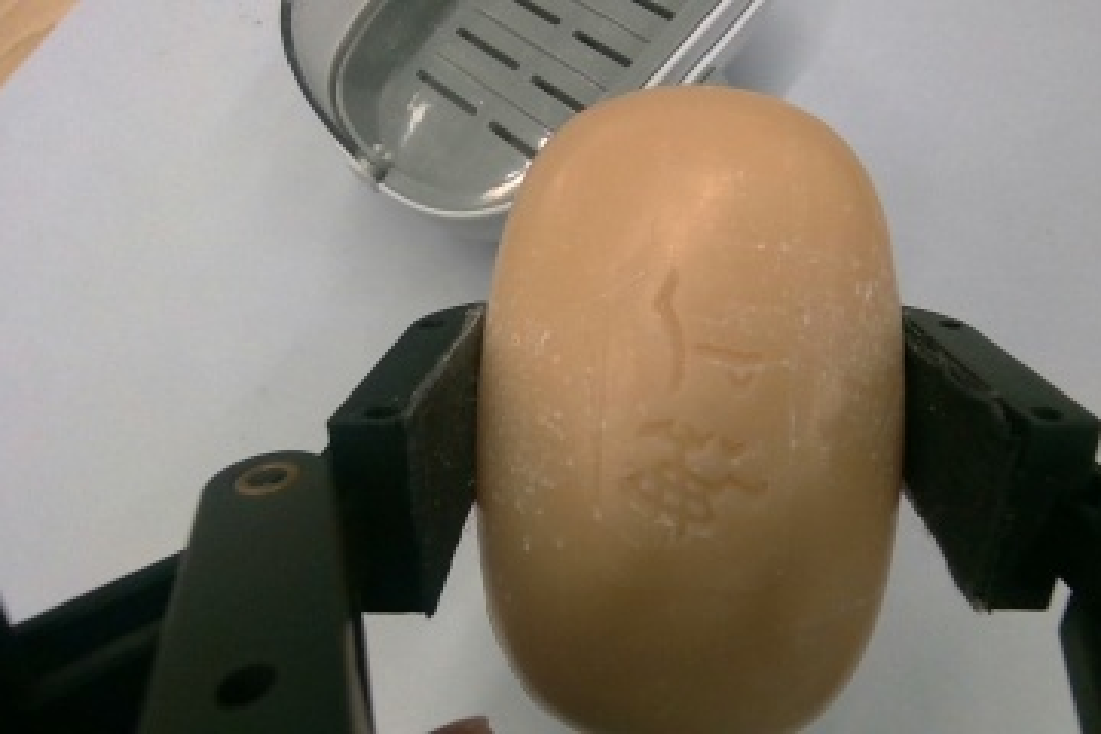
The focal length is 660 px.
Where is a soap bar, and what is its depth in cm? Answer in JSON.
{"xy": [689, 438], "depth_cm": 8.0}
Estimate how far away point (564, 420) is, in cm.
8.3
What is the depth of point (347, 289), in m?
0.205
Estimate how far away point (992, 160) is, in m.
0.199
